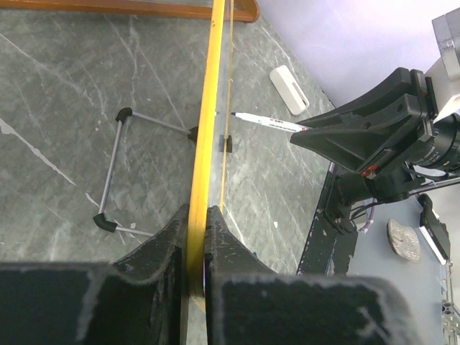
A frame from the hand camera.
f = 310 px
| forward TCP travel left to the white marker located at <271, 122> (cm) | 18.1 |
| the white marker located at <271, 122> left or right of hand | right |
